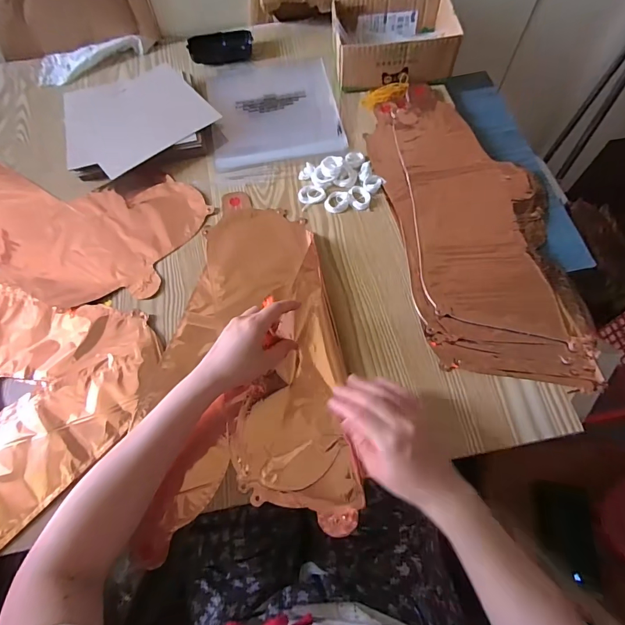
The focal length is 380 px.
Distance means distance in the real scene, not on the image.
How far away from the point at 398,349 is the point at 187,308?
27.0 cm

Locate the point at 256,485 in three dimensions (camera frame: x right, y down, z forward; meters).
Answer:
(-0.059, 0.182, 0.391)

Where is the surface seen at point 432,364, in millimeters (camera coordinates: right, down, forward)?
(140, 61, 447)

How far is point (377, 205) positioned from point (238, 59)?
0.404 meters

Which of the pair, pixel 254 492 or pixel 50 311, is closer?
pixel 254 492

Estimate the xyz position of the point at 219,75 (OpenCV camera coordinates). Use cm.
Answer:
(-16.3, -41.3, 68.4)

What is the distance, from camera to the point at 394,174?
0.566 meters

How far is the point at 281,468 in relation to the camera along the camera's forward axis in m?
0.397

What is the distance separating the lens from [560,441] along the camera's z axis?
28.10 inches

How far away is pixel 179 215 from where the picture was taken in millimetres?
551

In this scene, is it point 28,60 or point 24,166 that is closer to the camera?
point 24,166

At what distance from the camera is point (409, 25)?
675 mm

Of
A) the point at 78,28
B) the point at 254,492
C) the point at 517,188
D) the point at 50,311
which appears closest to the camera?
the point at 254,492

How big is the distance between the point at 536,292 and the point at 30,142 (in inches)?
31.33

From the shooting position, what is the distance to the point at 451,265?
495mm

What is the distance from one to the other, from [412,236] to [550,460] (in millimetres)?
521

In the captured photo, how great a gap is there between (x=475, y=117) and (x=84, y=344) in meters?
0.660

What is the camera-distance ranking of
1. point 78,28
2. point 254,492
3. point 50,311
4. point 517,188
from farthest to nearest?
point 78,28 > point 517,188 > point 50,311 > point 254,492

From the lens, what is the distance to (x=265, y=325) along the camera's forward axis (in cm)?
40.2

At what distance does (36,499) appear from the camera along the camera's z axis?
0.391 metres

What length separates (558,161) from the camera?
1.175m

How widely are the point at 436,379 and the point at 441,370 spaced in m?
0.013

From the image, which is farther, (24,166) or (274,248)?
(24,166)
